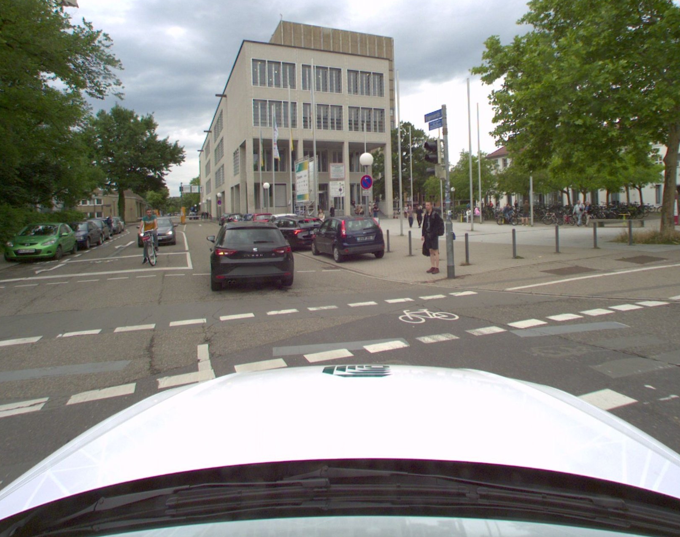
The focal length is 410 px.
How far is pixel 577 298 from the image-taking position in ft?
23.2

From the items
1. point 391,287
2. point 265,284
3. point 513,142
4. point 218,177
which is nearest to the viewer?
point 391,287

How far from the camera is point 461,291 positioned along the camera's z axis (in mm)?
7840

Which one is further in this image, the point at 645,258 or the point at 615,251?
the point at 615,251

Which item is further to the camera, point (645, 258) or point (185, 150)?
point (185, 150)

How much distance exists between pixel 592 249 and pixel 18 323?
14.1m

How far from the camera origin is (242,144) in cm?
4435

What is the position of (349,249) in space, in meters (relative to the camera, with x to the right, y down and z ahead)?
(0.33, -0.61, 12.93)

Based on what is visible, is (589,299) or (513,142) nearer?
(589,299)

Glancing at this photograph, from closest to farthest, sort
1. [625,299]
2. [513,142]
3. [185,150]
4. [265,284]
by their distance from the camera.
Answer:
[625,299] → [265,284] → [513,142] → [185,150]

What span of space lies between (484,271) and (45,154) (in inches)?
1347

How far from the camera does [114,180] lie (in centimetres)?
5868

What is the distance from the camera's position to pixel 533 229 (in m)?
26.7

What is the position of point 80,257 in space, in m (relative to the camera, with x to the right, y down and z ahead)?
(-10.84, -0.55, 17.58)

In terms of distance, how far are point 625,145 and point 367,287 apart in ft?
43.3

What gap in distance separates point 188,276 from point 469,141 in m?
21.5

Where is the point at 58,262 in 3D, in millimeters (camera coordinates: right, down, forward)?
(-10615, -289, 15924)

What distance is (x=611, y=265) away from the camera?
32.6 ft

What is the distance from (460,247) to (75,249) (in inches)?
674

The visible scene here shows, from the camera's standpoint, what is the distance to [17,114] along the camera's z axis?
1850 cm

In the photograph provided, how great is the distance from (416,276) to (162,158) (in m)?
63.0

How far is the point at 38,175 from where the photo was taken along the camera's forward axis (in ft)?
85.0

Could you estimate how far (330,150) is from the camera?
50.2m
